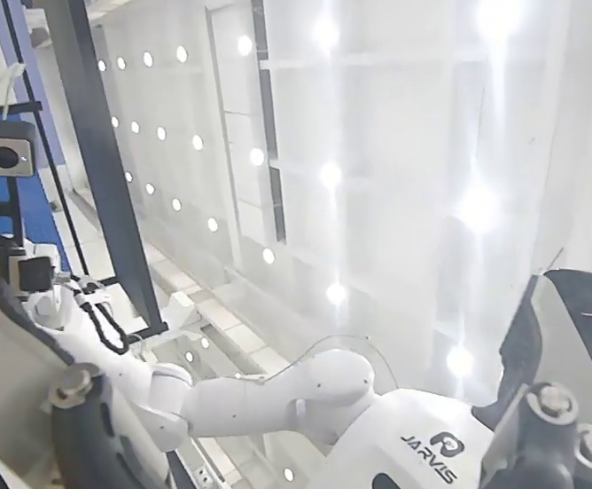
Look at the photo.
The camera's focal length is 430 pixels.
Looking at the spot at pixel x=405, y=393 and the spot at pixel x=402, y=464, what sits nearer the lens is the spot at pixel x=402, y=464.
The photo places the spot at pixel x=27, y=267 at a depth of 10.7 inches.
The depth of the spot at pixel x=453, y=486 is 15.2 inches.
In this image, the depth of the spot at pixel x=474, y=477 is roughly 15.4 inches.
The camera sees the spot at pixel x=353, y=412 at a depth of 24.2 inches.
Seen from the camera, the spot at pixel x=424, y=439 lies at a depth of 17.3 inches.
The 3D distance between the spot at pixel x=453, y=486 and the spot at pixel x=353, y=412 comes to 9.4 inches.
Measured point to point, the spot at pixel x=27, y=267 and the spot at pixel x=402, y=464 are 15.2 inches apart.
